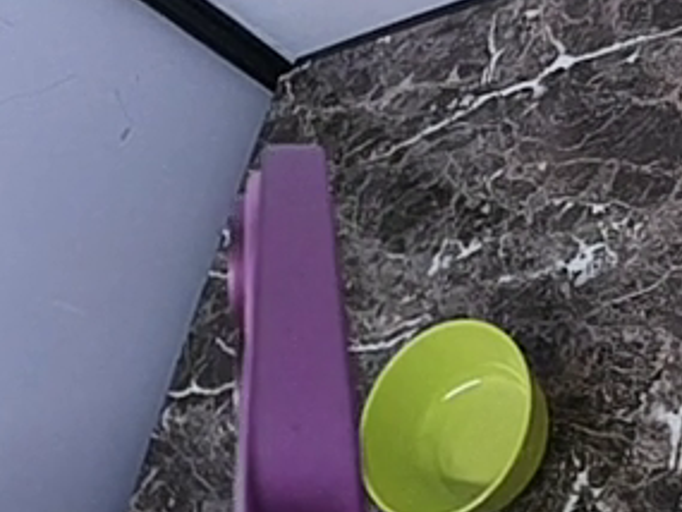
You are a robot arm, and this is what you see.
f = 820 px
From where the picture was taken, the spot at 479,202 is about 55cm away.
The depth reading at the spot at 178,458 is 66cm.
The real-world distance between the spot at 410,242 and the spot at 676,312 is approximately 22cm.
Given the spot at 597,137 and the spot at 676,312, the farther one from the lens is the spot at 597,137.
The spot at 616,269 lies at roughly 45cm from the camera.
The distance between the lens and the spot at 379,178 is 64cm.
